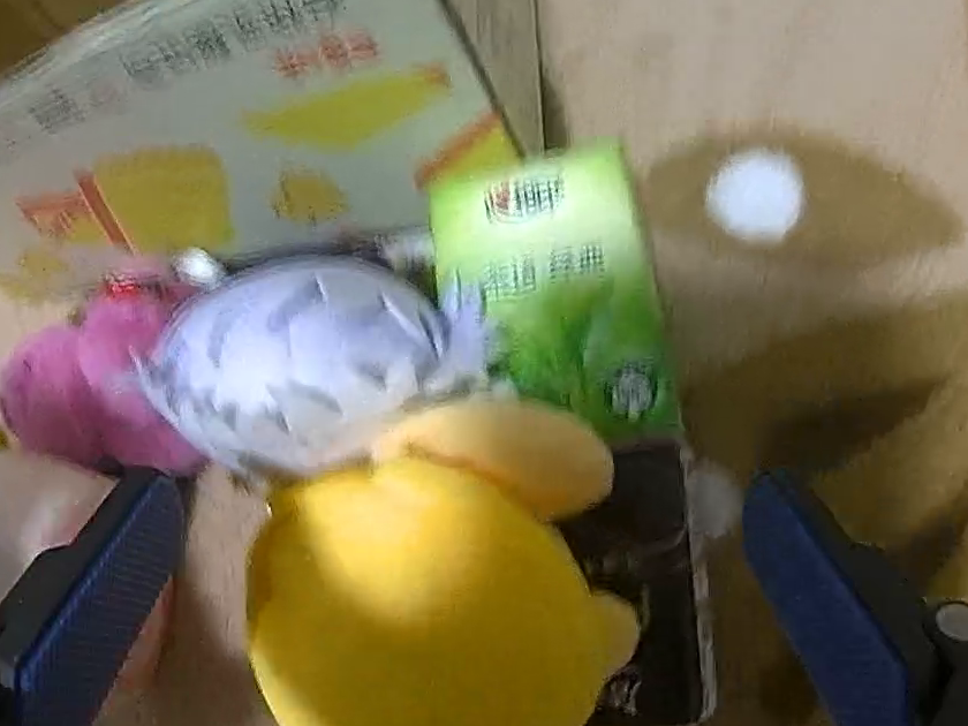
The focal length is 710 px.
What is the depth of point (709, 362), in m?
0.178
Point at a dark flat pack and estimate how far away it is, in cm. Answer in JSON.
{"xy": [649, 581], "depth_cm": 14.4}
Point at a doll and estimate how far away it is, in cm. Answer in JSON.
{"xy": [303, 362], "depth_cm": 13.9}
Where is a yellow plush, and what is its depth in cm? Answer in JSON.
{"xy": [431, 649], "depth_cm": 11.4}
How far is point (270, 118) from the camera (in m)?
0.172
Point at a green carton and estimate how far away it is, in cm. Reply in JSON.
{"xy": [559, 281], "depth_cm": 16.7}
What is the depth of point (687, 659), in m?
0.133
